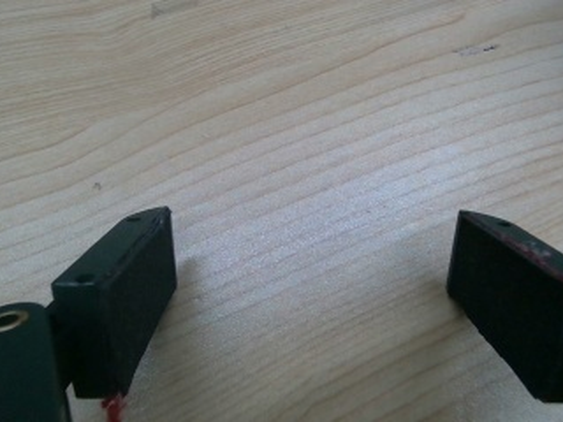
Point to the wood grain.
(317, 264)

